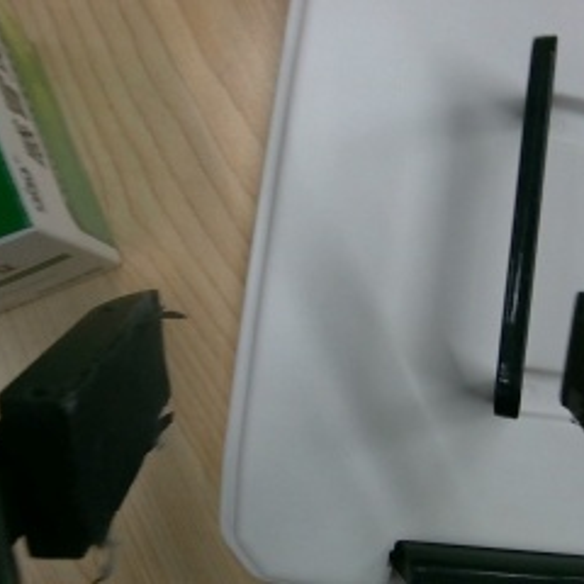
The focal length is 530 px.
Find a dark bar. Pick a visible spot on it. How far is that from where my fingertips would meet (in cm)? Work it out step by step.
Where the fingertips would meet: pixel (364, 322), depth: about 11.2 cm
Dark bar: pixel (543, 47), depth: about 14.4 cm
Forward = object depth - fingertip depth = 14.4 - 11.2 = 3.2 cm
Right of the fingertips: about 5.2 cm
Down from the fingertips: about -7.3 cm
Total distance = sqrt(forward^2 + right^2 + down^2) = sqrt(3.2^2 + 5.2^2 + (-7.3)^2) = 9.5 cm
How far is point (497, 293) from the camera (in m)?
0.176
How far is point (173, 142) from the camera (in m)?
0.191
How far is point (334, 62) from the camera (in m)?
0.173
